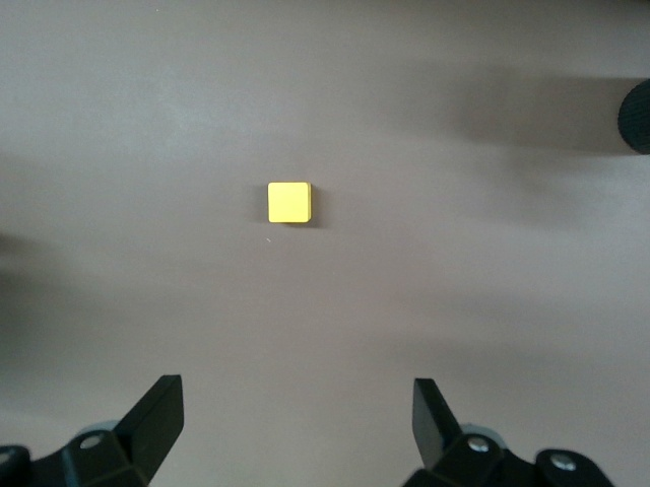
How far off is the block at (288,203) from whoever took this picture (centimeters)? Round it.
Roughly 49 centimeters.
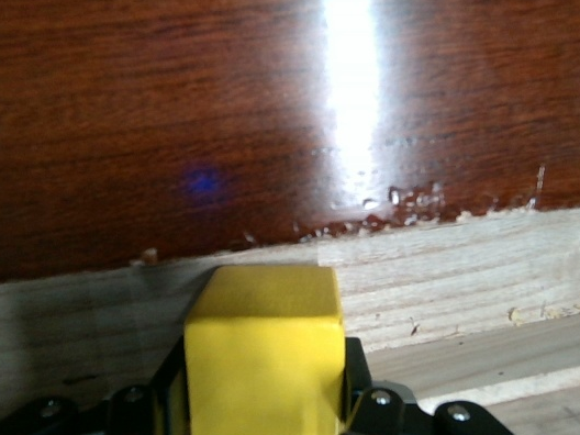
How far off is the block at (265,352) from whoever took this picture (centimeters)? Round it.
Roughly 13 centimeters.
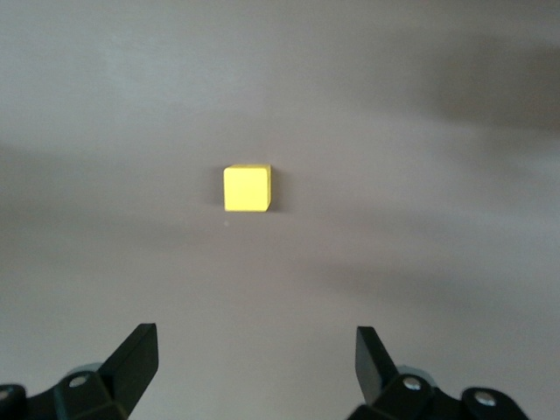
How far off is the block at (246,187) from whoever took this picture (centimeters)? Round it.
Roughly 39 centimeters.
